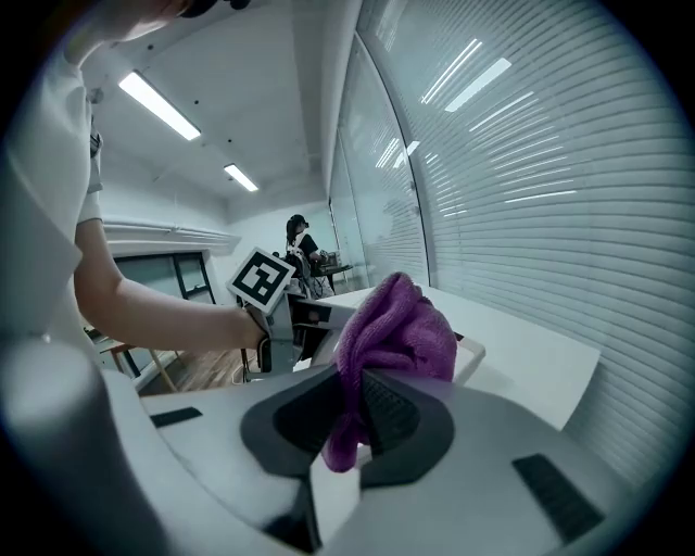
the spot at x=311, y=191 behind the spot at x=272, y=318 (depth): 158.1 inches
distance from camera to the spot at x=394, y=219: 34.1 inches
nearer of the spot at x=388, y=264 and the spot at x=261, y=276: The spot at x=261, y=276
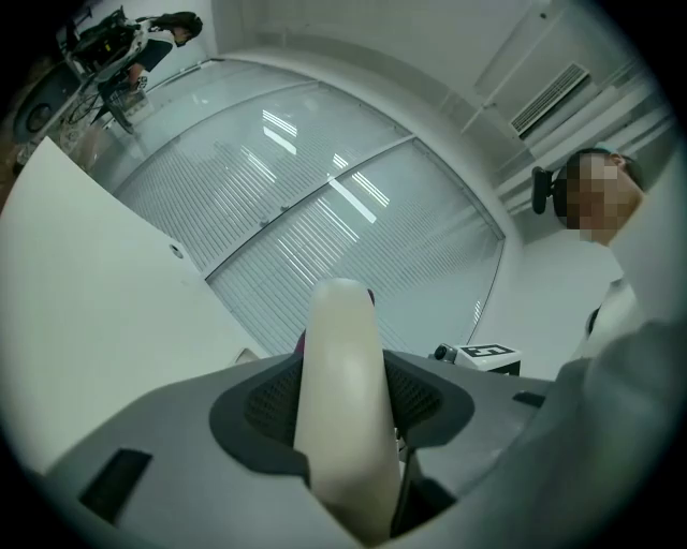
the spot at x=469, y=183 behind the spot at x=366, y=423 (depth): 36.9 inches
distance from camera to the spot at x=311, y=413: 2.5 inches
nearer of the spot at x=438, y=169 and the spot at x=322, y=150: The spot at x=322, y=150
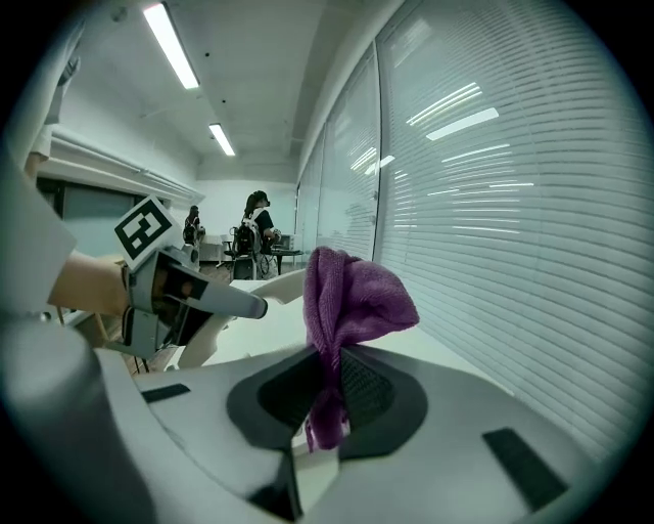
the spot at x=298, y=310 behind the spot at x=318, y=400 (depth): 14.9 inches
distance from camera to the spot at x=461, y=356: 10.8 inches
nearer of the spot at x=393, y=188 and the spot at x=376, y=303: The spot at x=376, y=303
